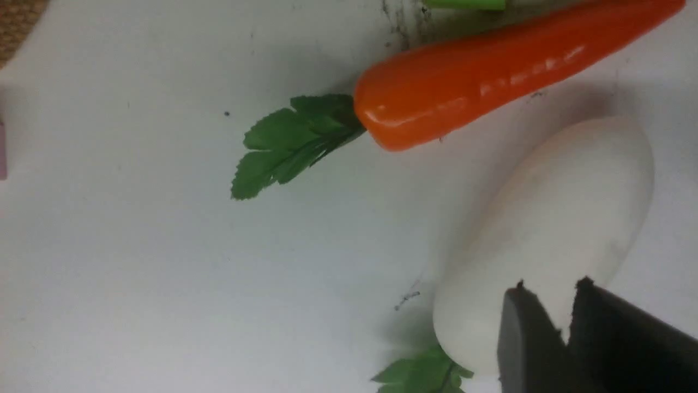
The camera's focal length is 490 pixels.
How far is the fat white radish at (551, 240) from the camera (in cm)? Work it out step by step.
True span ≈ 12.5 cm
Edge pixels: (462, 365), (635, 123)
Span in pixels = √((635 - 462)² + (365 - 123)²) = 297 px
Distance from the camera = focal length · true span / span in pixels = 490 · 12.5 / 297 = 20.6 cm
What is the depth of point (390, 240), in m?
0.26
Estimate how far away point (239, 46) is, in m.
0.26
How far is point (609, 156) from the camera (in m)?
0.19
